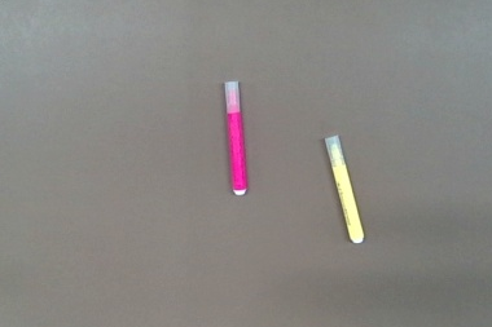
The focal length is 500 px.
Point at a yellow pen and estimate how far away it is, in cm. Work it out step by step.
Location: (334, 146)
Opposite edges: (331, 136), (358, 242)
Apparent span = sqrt((358 - 331)**2 + (242 - 136)**2) = 109 px
Actual span ~ 13.2 cm
Depth = focal length * actual span / apparent span = 500 * 13.2 / 109 = 60.6 cm
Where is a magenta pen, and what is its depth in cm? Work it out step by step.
Location: (231, 88)
Opposite edges: (232, 81), (240, 193)
Apparent span = sqrt((240 - 232)**2 + (193 - 81)**2) = 112 px
Actual span ~ 13.1 cm
Depth = focal length * actual span / apparent span = 500 * 13.1 / 112 = 58.5 cm
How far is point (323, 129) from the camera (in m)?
0.579
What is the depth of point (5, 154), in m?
0.621
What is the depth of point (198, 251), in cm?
62.5
